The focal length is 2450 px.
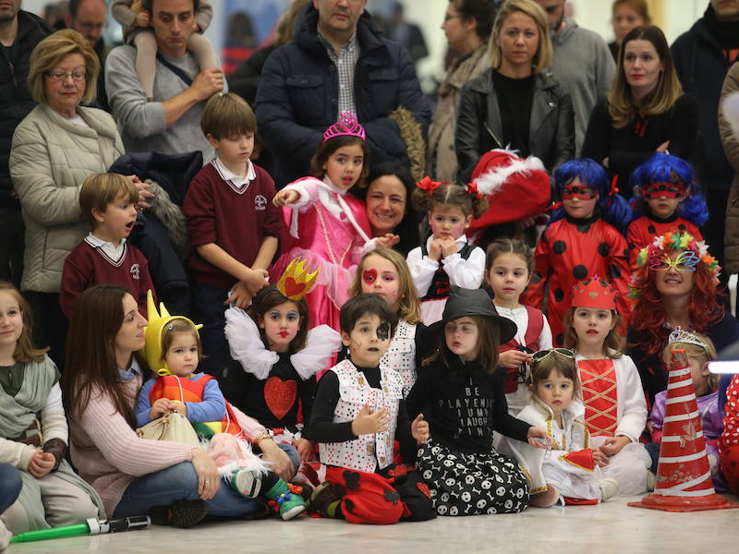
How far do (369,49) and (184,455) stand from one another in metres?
4.87

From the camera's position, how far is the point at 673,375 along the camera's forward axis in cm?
1194

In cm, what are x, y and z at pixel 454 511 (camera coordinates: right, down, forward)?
(40, 110, 1148)

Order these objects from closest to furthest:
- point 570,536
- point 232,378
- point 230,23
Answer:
point 570,536
point 232,378
point 230,23

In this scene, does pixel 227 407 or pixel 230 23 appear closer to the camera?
pixel 227 407

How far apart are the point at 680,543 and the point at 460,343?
92.2 inches

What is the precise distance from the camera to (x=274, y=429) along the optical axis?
12.2 metres

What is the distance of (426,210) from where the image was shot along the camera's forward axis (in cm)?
1442

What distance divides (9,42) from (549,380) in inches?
144

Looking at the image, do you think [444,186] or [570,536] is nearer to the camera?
[570,536]

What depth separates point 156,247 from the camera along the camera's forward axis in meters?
12.9

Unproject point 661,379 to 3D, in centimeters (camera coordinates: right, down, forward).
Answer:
(165, 58, 1384)

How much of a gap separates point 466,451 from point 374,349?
872mm

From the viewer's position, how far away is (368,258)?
1298 cm

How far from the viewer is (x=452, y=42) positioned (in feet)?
57.4

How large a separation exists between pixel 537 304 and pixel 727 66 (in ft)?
8.46

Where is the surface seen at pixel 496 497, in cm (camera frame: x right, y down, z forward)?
(60, 104, 1153)

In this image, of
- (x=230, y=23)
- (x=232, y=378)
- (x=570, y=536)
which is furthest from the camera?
(x=230, y=23)

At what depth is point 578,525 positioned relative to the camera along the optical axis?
10.8m

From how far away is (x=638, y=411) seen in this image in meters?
13.1

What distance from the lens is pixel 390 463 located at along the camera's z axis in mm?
11484

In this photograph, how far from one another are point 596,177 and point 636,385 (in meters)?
1.62
